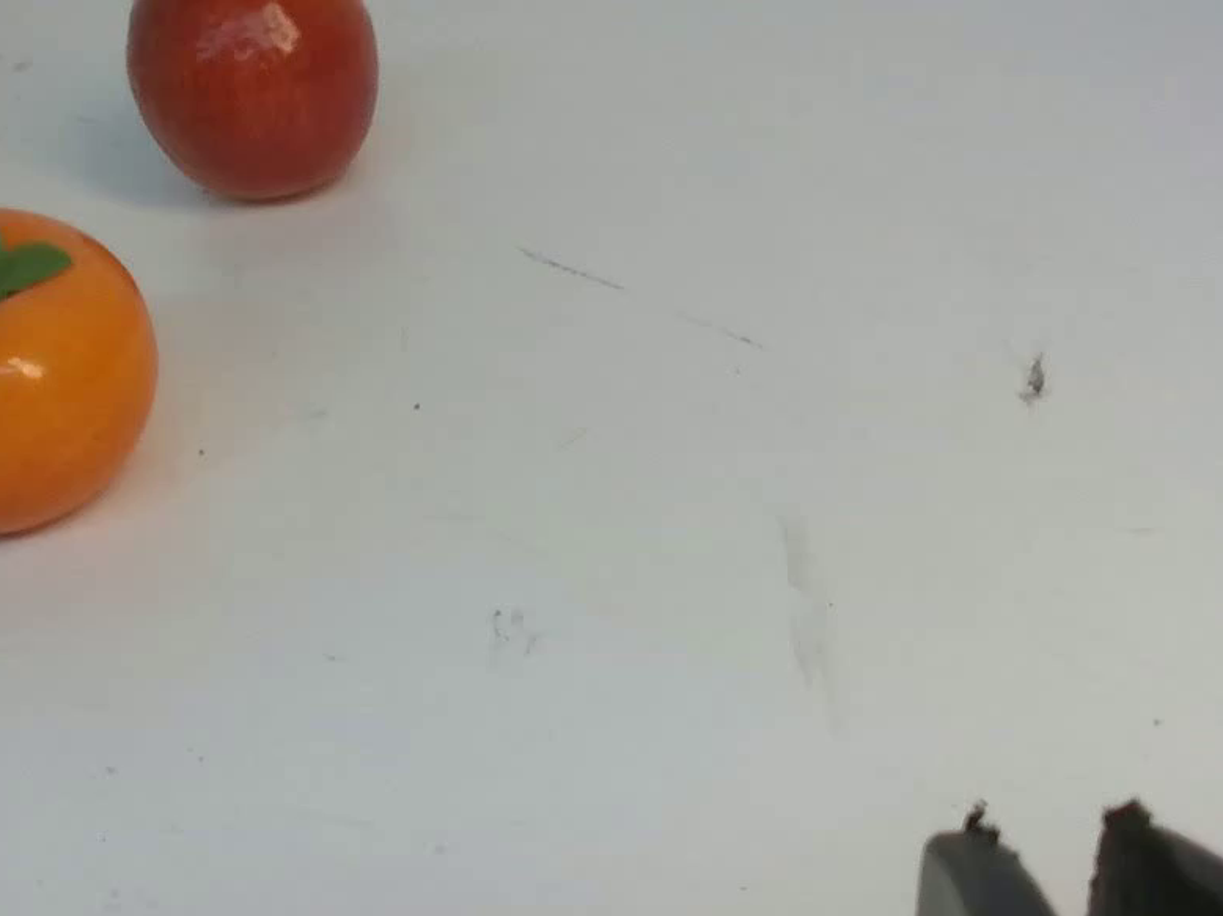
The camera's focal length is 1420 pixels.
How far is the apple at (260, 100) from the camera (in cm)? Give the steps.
Actual span ≈ 7.3 cm
Opposite edges: (135, 100), (374, 100)
Span in pixels = 374 - 135 = 239 px
Distance = focal length · actual span / span in pixels = 1420 · 7.3 / 239 = 43.4 cm
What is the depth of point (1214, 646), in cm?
28.5
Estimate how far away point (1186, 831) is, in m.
0.254
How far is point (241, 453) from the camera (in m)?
0.373
